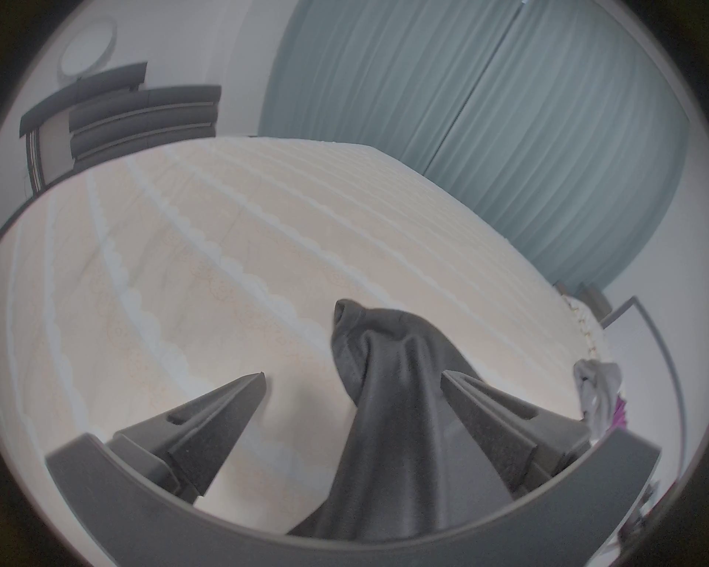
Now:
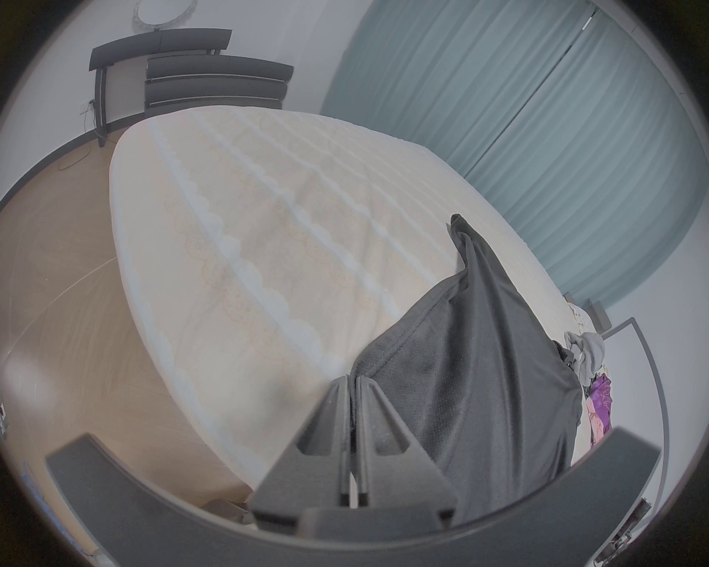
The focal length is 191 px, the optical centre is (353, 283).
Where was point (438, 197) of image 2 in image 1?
[346, 229]
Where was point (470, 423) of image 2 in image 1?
out of view
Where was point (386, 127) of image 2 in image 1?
[329, 131]
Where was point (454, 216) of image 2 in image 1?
[342, 303]
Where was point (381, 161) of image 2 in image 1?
[224, 193]
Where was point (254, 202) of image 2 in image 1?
out of view
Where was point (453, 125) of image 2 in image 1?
[402, 115]
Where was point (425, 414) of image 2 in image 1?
out of view
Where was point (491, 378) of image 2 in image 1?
out of view
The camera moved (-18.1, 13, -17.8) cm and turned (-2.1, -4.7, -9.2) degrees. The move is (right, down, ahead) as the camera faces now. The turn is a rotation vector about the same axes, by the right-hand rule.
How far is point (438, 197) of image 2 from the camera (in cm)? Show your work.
Match in image 1: (346, 229)
Lens distortion: too large to triangulate
Depth ≈ 41.0 cm
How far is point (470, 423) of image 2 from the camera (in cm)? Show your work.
Match in image 1: out of view, so can't triangulate
Depth ≈ 11.6 cm
